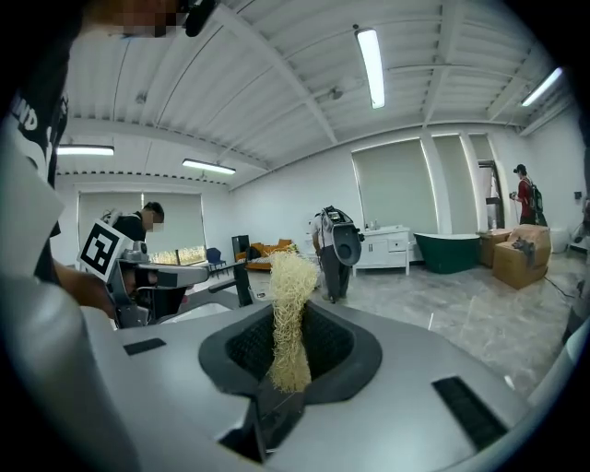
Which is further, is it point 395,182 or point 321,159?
point 321,159

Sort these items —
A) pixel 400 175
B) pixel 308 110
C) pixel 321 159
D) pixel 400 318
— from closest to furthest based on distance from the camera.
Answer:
pixel 400 318
pixel 308 110
pixel 400 175
pixel 321 159

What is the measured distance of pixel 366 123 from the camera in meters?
2.132

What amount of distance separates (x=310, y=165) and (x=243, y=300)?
10.775 feet

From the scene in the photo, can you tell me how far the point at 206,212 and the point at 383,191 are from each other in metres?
4.870

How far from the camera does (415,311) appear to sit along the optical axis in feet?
3.541

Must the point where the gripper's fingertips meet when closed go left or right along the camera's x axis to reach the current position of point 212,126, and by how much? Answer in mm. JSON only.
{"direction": "left", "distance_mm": 1355}

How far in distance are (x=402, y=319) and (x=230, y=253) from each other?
188.70 inches

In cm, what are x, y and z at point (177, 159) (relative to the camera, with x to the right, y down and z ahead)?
(-257.5, -163.3, 228.3)

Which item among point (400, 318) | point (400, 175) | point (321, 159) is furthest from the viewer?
point (321, 159)

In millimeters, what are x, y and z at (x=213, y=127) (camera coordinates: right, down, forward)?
(-1357, -1758, 1779)

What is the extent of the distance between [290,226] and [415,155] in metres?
3.240

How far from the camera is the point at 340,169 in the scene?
2808 millimetres

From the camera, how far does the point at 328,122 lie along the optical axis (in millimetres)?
2114

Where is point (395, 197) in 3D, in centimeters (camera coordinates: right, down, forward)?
(200.1, -71.7, 238.0)

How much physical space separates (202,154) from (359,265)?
12.766 feet

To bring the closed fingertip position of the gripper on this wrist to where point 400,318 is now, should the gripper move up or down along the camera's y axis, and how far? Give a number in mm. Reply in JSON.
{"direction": "down", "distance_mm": 793}

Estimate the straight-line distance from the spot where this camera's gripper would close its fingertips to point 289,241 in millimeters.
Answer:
3435

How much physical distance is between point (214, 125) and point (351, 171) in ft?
8.951

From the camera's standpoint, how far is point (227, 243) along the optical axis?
446.6 cm

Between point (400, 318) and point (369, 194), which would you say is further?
point (369, 194)

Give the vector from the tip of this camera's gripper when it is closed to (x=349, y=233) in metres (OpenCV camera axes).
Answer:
(0.608, -0.053, 1.373)

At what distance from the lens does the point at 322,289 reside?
2086 millimetres

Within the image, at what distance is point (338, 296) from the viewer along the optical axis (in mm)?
1698

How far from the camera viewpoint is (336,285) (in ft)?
5.329

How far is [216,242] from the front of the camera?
13.797 ft
